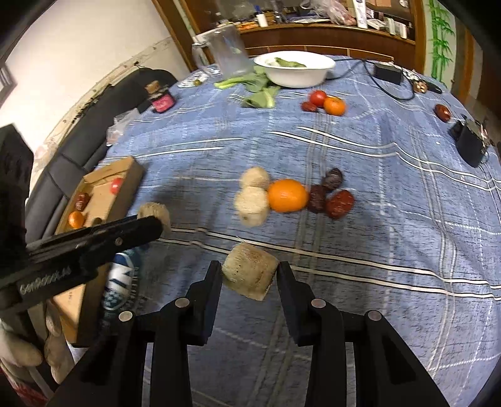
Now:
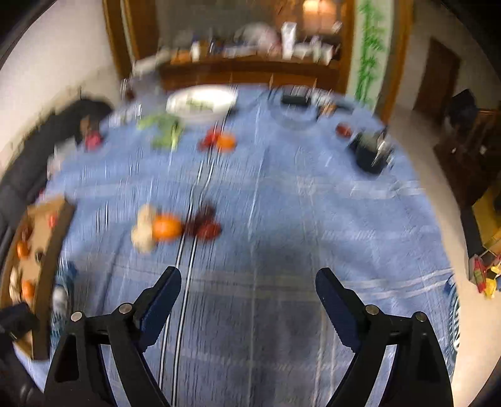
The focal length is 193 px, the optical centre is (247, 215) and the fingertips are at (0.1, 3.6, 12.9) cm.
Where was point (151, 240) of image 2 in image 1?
[266, 208]
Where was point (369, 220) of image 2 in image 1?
[477, 213]
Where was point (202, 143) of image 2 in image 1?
[306, 105]
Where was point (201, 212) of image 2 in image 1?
[326, 180]
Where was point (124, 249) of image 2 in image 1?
[219, 219]
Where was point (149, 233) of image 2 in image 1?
[263, 199]
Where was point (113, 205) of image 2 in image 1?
[200, 168]
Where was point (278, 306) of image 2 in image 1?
[411, 297]
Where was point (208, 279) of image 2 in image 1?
[339, 260]
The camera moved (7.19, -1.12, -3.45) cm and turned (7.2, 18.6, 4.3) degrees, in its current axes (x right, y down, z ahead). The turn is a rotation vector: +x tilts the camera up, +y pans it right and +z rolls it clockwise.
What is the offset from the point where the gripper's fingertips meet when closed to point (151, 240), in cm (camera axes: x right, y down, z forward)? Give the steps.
Same point in image 1: (266, 208)
Lens distortion: too large to triangulate
Depth ≈ 20.0 cm
Right of the camera ≈ -11.0 cm
Down from the camera ≈ 2.8 cm
Offset = (right, down, depth) - fingertips = (-11.0, 2.8, 20.0) - (0.1, 3.6, 12.9) = (-11.1, -0.8, 7.1) cm
Would closing now pinch that exact spot? no
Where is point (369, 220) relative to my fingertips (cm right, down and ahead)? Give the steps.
Same point in image 1: (477, 213)
Lens distortion: too large to triangulate
Depth ≈ 21.8 cm
Right of the camera ≈ 16.1 cm
Down from the camera ≈ 0.6 cm
Offset = (right, down, depth) - fingertips = (16.1, 0.6, 21.8) - (0.1, 3.6, 12.9) = (16.0, -3.0, 8.9) cm
Would closing now pinch that exact spot? no
